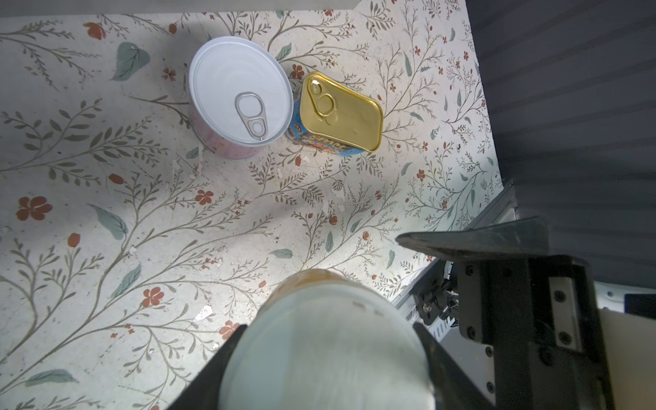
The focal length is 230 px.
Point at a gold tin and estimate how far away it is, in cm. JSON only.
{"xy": [336, 124], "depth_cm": 23.1}
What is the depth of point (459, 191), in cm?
43.0
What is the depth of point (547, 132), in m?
0.472
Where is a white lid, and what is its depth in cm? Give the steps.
Location: (231, 69)
Opposite edges: (207, 124), (274, 58)
Size in pixels = sqrt((274 - 207)**2 + (124 - 58)**2) = 94 px
Actual size ~ 7.3 cm
Distance = focal length * actual size / size in pixels = 230 * 7.3 / 94 = 17.9 cm
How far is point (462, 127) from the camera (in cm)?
43.3
